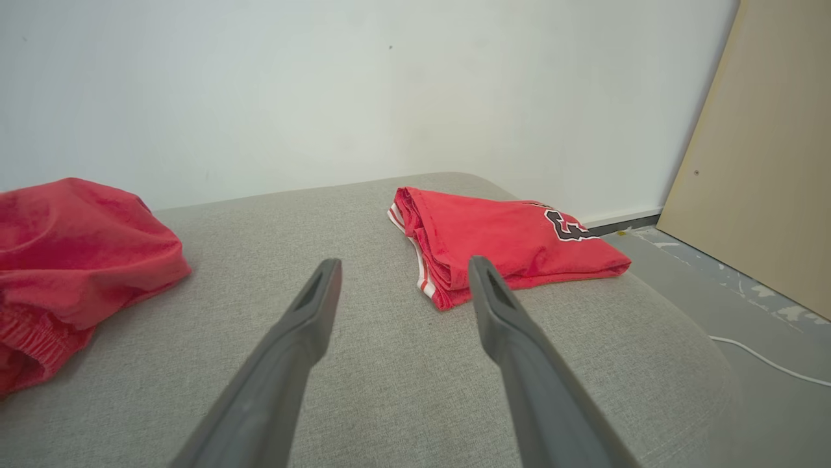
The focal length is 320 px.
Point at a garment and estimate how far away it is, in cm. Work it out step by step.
Pixel: (535, 242)
Edge pixels: (415, 247), (624, 271)
Size in pixels = √((624 - 415)² + (271 - 247)²) = 210 px
Actual size ≈ 21.1 cm
Distance from the camera = focal length × actual size / size in pixels = 320 × 21.1 / 210 = 32.2 cm
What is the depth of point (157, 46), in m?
0.491
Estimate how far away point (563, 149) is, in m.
0.809
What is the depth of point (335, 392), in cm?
20.9
